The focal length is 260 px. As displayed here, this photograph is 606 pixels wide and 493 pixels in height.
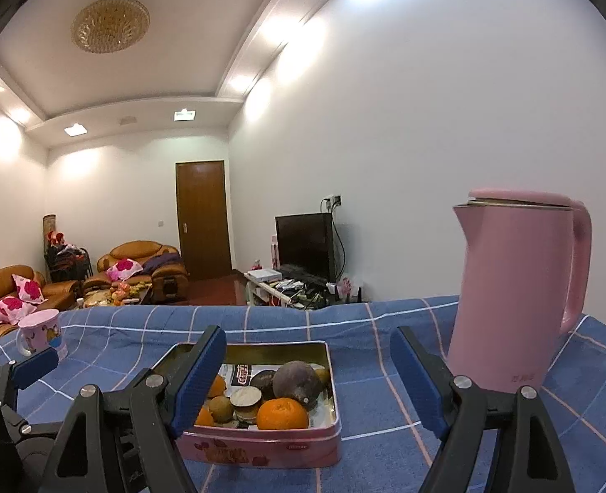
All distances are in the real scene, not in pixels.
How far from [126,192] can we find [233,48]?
9.291 feet

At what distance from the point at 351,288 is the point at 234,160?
334.8 cm

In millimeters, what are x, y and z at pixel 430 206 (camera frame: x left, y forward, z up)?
(-598, 1091, 195)

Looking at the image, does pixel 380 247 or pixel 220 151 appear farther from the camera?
pixel 220 151

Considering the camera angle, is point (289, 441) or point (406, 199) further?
point (406, 199)

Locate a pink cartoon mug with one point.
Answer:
[42, 338]

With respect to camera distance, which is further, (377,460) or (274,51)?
(274,51)

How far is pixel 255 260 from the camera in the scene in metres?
3.437

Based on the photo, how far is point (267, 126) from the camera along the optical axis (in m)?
2.693

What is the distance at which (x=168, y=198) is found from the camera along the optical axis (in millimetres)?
3849

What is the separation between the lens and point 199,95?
307.8 cm

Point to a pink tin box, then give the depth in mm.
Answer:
(262, 448), 147 mm

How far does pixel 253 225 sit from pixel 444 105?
111.10 inches

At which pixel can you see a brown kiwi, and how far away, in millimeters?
[220,409], 205 millimeters

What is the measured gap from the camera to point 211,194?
4233mm

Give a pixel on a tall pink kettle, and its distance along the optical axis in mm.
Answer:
(516, 290), 157 mm

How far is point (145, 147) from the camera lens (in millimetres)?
3586

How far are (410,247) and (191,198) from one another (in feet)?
12.598

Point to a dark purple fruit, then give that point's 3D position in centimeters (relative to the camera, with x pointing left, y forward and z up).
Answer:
(296, 379), at (0.6, 22.0, -12.6)

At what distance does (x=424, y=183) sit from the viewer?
1100mm

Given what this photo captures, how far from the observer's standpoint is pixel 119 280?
2.695m

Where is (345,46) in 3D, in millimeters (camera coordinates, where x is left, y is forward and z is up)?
(-289, 1389, 1421)
